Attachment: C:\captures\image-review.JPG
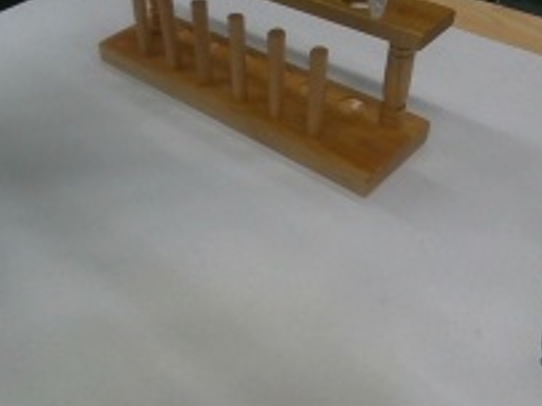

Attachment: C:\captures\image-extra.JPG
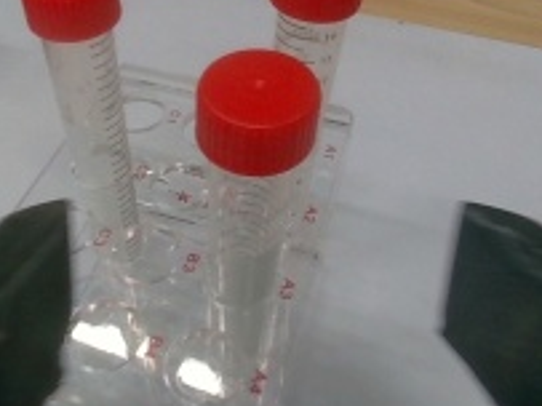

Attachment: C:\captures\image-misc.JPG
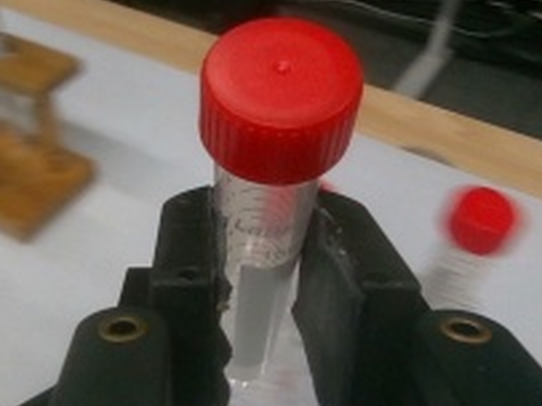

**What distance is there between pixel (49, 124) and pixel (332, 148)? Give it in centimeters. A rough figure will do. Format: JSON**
{"answer_cm": 28}

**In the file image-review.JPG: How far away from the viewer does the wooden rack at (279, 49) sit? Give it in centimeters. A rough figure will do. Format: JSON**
{"answer_cm": 33}

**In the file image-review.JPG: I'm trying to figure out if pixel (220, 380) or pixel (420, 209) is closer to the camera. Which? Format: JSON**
{"answer": "pixel (220, 380)"}

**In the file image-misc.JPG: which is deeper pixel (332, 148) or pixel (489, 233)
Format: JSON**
{"answer": "pixel (489, 233)"}

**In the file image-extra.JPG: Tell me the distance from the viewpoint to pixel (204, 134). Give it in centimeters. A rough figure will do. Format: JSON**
{"answer_cm": 10}

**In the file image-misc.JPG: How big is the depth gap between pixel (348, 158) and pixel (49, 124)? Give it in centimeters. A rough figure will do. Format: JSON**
{"answer_cm": 9}

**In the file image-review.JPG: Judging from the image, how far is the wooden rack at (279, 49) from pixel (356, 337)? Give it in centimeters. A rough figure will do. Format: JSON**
{"answer_cm": 16}

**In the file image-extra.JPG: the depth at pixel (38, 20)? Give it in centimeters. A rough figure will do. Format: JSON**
{"answer_cm": 12}

